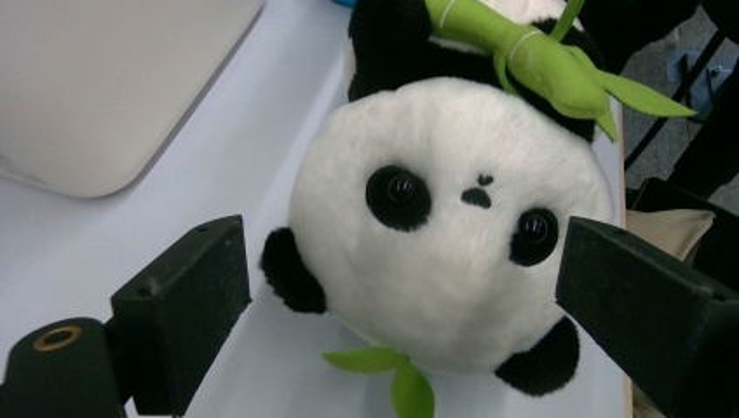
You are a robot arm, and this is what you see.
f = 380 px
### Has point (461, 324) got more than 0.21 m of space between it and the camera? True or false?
False

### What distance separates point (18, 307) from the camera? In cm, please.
Roughly 21.9 cm

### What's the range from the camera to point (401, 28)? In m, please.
Roughly 0.163 m

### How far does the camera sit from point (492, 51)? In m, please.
Roughly 0.158 m

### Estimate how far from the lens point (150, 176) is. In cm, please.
Roughly 26.0 cm

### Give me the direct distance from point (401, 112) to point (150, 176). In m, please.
Roughly 0.203 m

